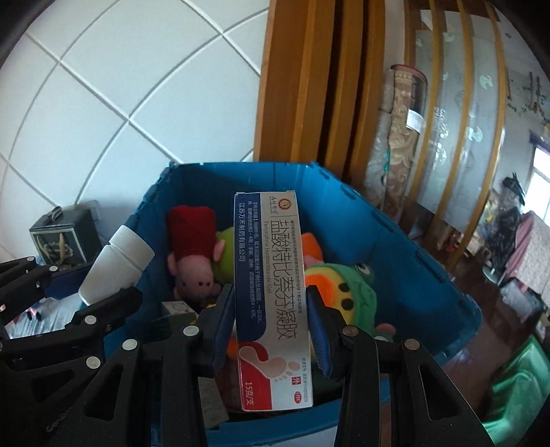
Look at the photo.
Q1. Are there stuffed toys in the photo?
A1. Yes, in the blue bin.

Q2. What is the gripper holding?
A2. It is holding a tall, narrow white and blue box with Chinese text.

Q3. Estimate the distance from the camera to pixel x=404, y=262. (Unit: centimetres) No need to be exact.
A3. 26

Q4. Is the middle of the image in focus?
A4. Yes, it's fairly sharp.

